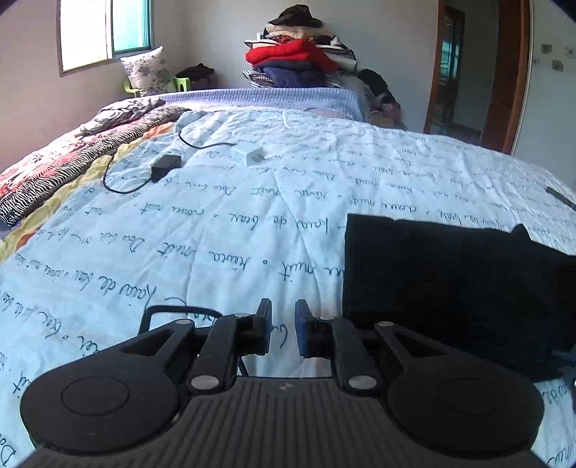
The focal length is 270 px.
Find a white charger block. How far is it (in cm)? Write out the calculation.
Pixel: (244, 153)
Edge pixels: (230, 154), (261, 154)
Apparent size = 261 - 230 = 31 px
True size ≈ 5.6 cm
Distance = focal length * true size / apparent size = 270 * 5.6 / 31 = 48.8 cm
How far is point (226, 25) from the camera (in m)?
2.184
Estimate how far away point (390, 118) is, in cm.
209.1
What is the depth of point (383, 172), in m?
0.416
